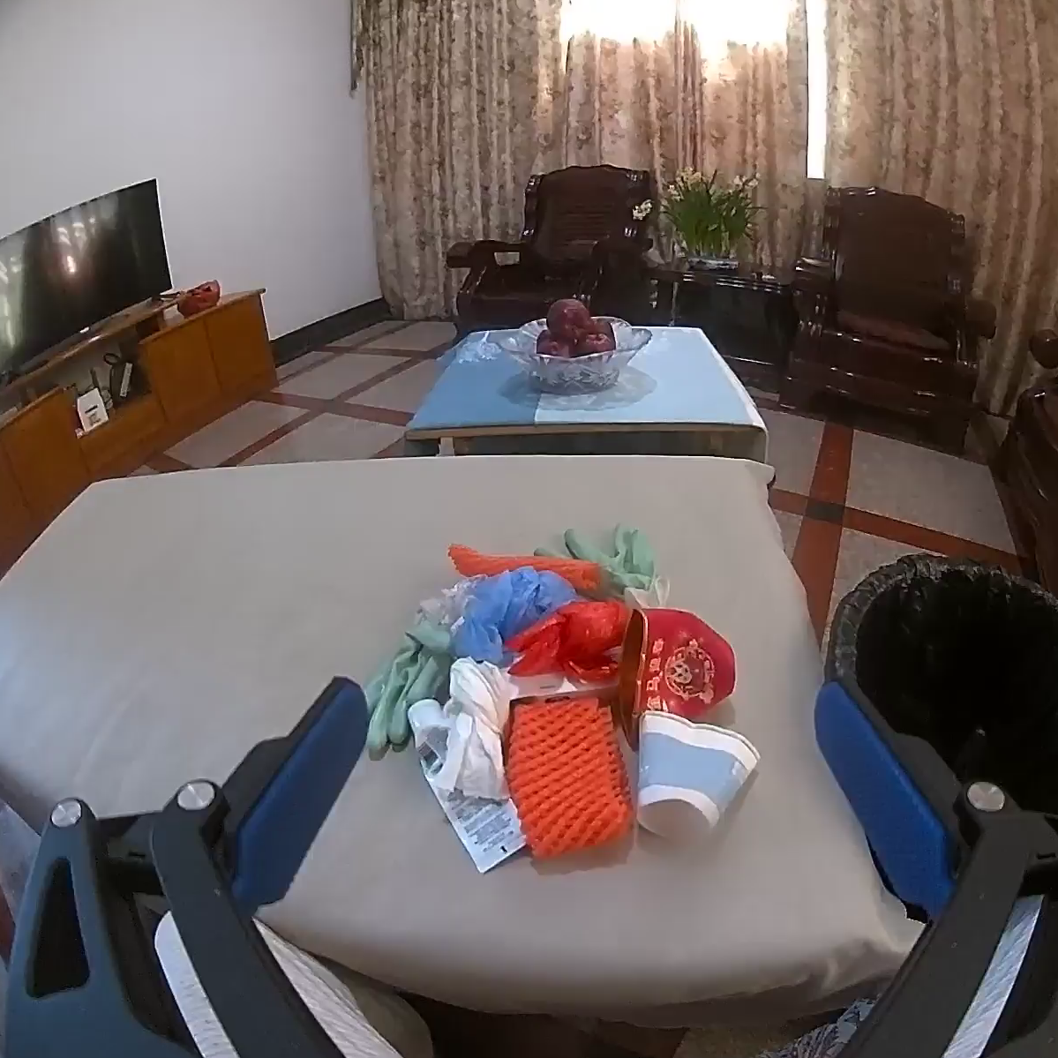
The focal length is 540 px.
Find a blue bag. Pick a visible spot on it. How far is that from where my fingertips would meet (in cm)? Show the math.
Where the fingertips would meet: pixel (592, 677), depth ≈ 13.1 cm
Blue bag: pixel (515, 605), depth ≈ 39.7 cm
Forward = object depth - fingertip depth = 39.7 - 13.1 = 26.6 cm
Right of the fingertips ≈ -5.7 cm
Down from the fingertips ≈ 1.7 cm
Total distance = √(forward² + right² + down²) = √(26.6² + (-5.7)² + 1.7²) = 27.3 cm
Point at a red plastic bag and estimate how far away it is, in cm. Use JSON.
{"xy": [577, 641], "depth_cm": 37.9}
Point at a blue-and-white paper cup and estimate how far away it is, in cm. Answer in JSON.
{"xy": [692, 782], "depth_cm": 29.9}
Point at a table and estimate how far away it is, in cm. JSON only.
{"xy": [176, 592], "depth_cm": 50.5}
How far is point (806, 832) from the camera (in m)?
0.304
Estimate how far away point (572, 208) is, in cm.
258.6
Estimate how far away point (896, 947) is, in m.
0.227
